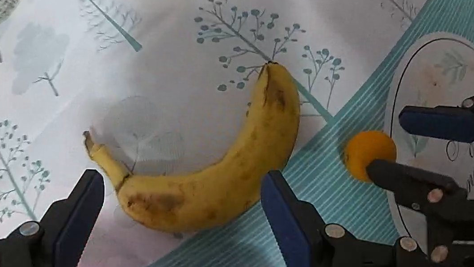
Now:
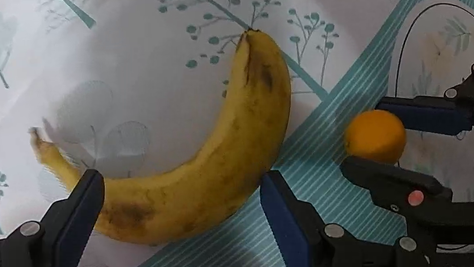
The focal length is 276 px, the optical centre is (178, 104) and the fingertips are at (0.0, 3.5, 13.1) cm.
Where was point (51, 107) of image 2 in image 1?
[97, 115]
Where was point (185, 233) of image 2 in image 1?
[209, 220]
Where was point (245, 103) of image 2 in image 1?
[263, 119]
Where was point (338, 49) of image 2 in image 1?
[343, 80]
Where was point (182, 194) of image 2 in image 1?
[208, 188]
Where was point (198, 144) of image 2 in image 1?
[224, 150]
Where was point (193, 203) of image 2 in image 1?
[217, 196]
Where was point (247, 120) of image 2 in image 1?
[263, 131]
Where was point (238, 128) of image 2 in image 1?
[256, 137]
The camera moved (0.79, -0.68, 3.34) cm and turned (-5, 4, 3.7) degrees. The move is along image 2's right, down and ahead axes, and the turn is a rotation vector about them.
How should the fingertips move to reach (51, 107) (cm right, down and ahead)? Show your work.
Match in image 1: (97, 115)
Lens distortion: too large to triangulate
Depth by eye: about 16.6 cm
Right of the camera: about -8.3 cm
Down from the camera: about 0.2 cm
From the fingertips = (right, down, depth) - fingertips = (-8.3, 0.2, 16.6) - (0.0, 3.5, 13.1) = (-8.3, -3.3, 3.5) cm
Would closing now pinch that exact spot? no
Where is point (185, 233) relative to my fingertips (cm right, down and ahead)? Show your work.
Match in image 1: (209, 220)
Lens distortion: large, but it mostly cancels out here
With the camera's turn undone = (209, 220) rotated by (5, -4, -3.7) degrees = (195, 190)
Shift in y = 190 - 233 = -43 px
Pixels from centre = 190 - 104 = 86 px
Depth = (focal length * move down - pixels from centre * move ahead) / shift = (276 * (-0.68) - 86 * 3.34) / (-43) = (-187.68 - 287.24) / (-43) = -474.92 / (-43) = 11.0 cm
Right of the camera: about 0.3 cm
Down from the camera: about 5.6 cm
From the fingertips = (right, down, depth) - fingertips = (0.3, 5.6, 11.0) - (0.0, 3.5, 13.1) = (0.3, 2.1, -2.1) cm
Would closing now pinch that exact spot? maybe
